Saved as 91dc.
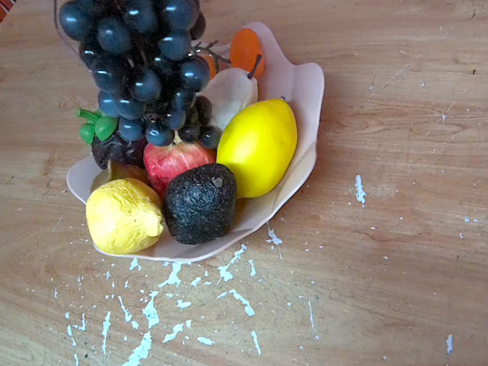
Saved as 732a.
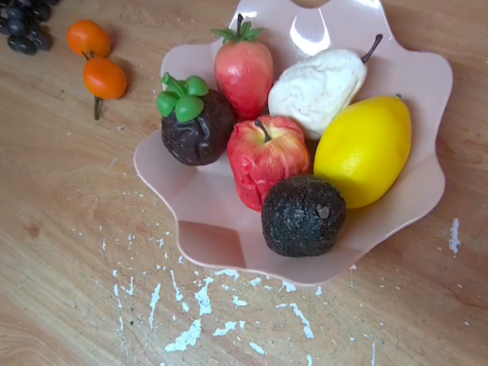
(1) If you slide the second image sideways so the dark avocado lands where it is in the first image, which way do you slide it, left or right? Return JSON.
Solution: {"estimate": "left"}
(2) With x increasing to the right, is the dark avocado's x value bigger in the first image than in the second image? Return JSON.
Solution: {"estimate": "no"}
